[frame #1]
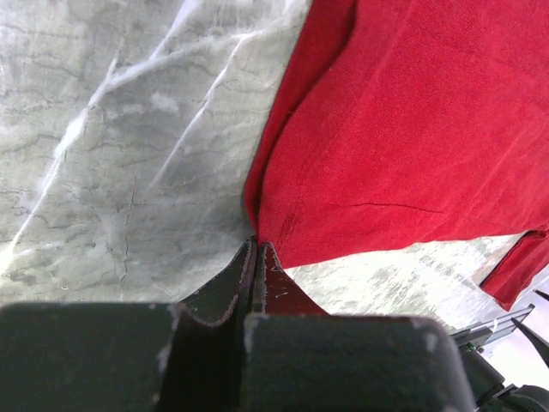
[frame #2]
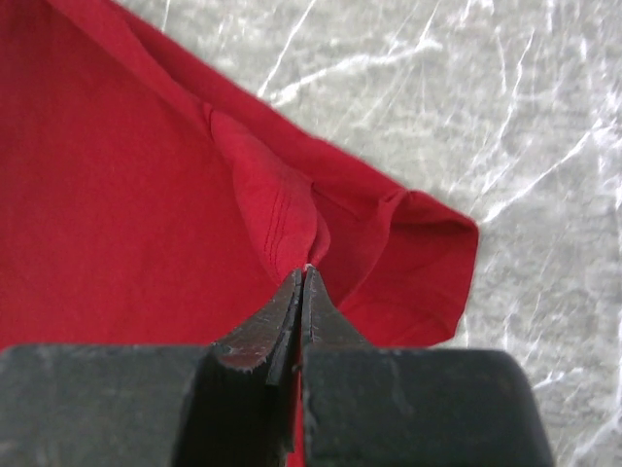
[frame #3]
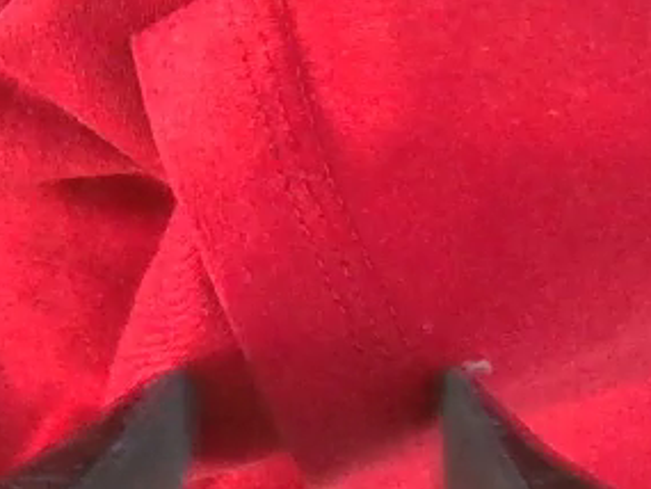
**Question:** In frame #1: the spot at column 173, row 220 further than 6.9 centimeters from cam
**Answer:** Yes

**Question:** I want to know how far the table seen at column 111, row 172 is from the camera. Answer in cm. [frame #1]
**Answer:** About 11.2 centimeters

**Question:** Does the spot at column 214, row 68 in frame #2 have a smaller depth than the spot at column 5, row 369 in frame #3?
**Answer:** No

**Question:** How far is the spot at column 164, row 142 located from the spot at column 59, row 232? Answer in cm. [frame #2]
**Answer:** About 13.9 centimeters

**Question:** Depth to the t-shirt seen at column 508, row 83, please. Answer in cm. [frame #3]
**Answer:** About 13.4 centimeters

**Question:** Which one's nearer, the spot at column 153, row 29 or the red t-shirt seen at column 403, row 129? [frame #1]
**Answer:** The spot at column 153, row 29

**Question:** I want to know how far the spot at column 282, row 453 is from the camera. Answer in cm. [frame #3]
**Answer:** About 15.7 centimeters

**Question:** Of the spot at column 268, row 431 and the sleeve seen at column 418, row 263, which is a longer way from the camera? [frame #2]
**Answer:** The sleeve seen at column 418, row 263

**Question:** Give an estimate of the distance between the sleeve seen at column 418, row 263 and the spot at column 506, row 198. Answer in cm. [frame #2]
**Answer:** About 9.8 centimeters

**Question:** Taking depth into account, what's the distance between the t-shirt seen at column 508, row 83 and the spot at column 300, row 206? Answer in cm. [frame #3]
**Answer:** About 3.6 centimeters

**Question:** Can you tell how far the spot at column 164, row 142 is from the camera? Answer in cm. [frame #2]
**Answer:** About 37.9 centimeters

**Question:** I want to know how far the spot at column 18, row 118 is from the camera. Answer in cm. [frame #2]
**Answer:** About 40.5 centimeters

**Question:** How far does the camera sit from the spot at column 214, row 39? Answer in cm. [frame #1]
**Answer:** About 10.4 centimeters

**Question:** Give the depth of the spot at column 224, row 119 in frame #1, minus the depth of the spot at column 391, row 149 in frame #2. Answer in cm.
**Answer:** -23.4 centimeters

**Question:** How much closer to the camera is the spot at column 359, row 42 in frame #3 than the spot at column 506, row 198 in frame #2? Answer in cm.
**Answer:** 20.6 centimeters

